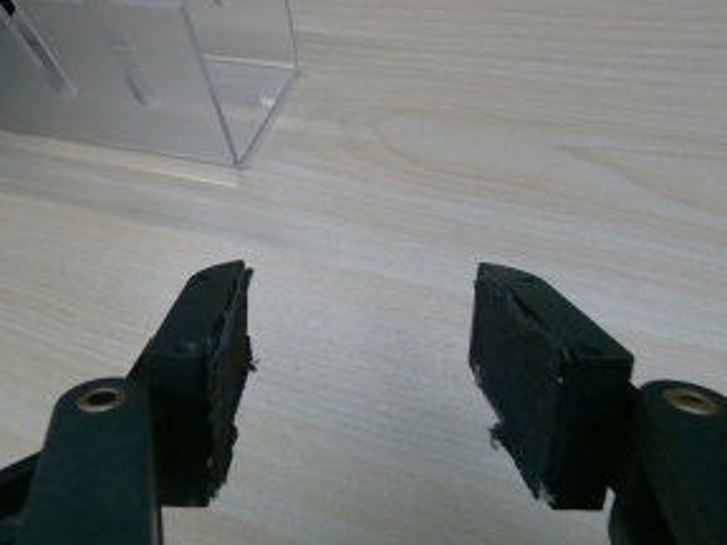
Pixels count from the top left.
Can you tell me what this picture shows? Two dark gripper jaws are held open over a pale wood-grain surface, with part of a transparent slotted object at the upper left.
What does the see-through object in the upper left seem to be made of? Clear plastic, possibly acrylic
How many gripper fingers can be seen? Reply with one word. Two
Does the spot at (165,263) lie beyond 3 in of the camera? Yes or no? yes
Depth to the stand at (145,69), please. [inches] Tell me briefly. About 6.9 in.
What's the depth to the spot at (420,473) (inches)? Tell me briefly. I'd say 5.7 in.
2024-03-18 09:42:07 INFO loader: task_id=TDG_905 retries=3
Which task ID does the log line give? TDG_905
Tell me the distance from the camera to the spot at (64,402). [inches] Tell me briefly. Somewhere near 2.5 in.
